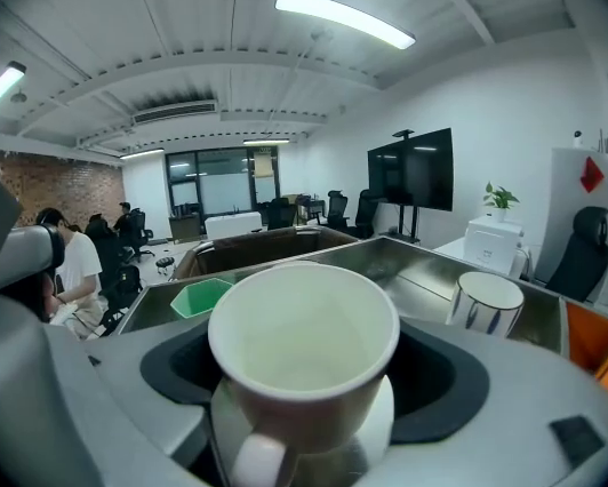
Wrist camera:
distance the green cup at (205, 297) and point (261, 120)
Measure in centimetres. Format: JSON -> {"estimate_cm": 407.7}
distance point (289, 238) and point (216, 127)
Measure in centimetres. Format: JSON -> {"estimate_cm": 451.7}
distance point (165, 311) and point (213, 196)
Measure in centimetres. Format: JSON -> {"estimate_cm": 514.6}
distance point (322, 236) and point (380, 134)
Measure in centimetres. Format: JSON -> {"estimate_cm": 268.8}
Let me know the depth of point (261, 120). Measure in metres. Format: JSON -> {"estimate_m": 3.142}
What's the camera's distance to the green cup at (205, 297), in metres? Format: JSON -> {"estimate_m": 0.196}
